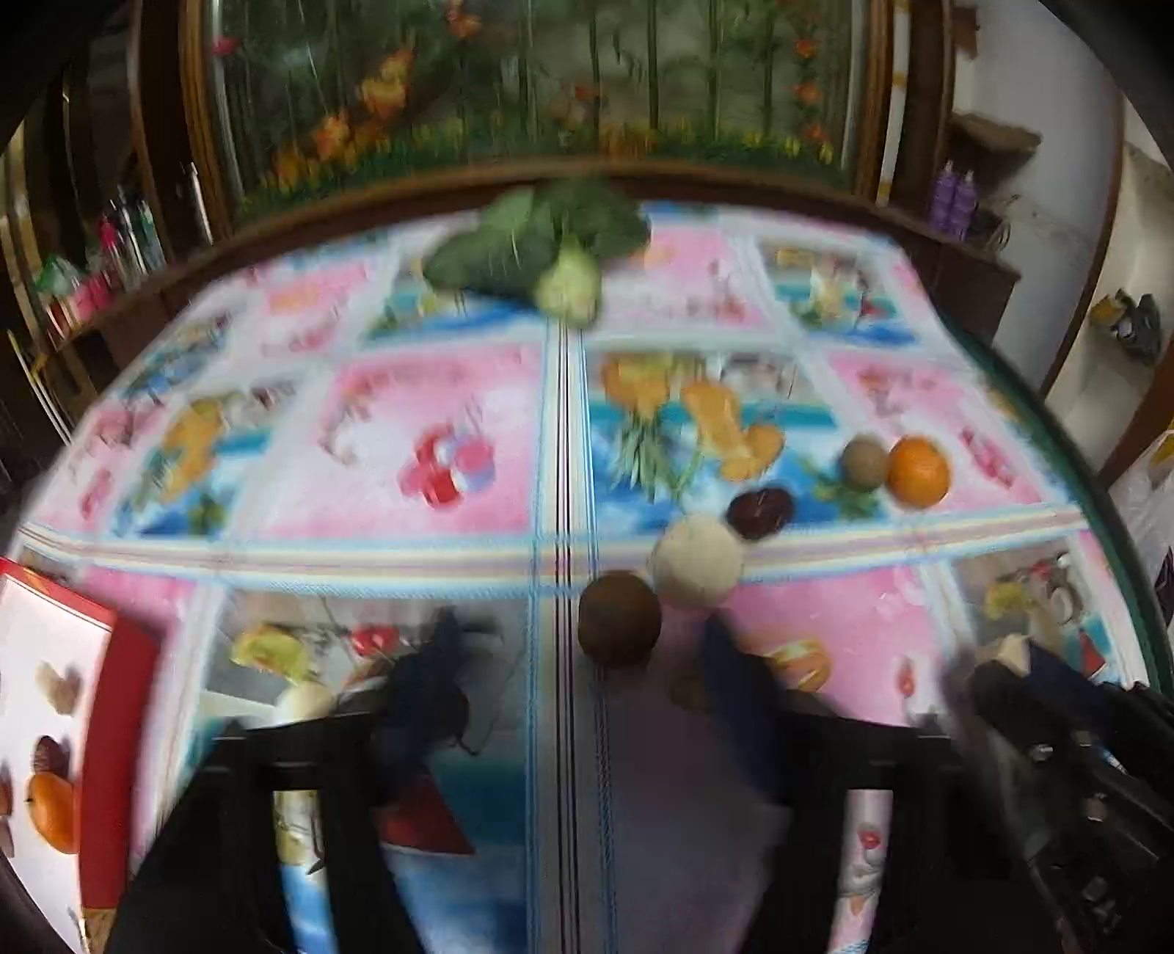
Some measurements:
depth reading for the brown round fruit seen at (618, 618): 4.4in
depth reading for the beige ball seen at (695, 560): 5.0in
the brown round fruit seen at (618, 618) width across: 0.9in
